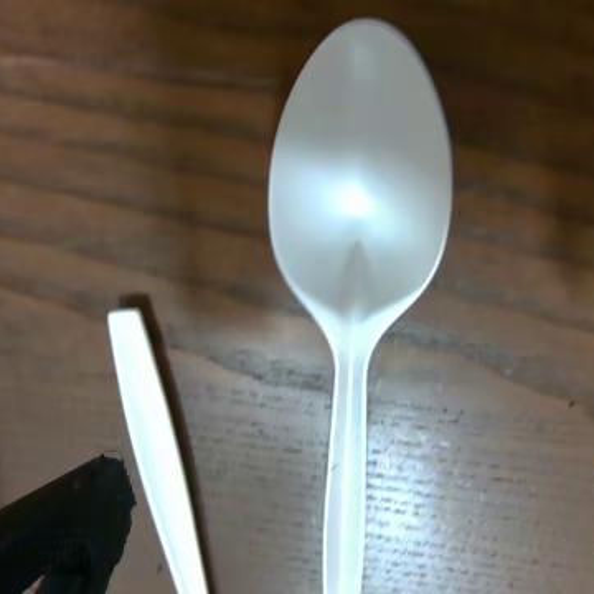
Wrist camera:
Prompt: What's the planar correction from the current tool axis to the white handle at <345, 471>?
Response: 3 mm to the left and 31 mm down

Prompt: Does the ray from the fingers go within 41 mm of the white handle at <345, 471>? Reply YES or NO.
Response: YES

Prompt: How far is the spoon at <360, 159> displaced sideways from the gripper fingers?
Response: 1 mm to the right

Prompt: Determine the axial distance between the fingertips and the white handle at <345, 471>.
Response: About 36 mm

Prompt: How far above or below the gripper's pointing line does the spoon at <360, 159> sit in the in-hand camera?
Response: 49 mm up

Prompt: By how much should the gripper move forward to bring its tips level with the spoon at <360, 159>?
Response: About 42 mm

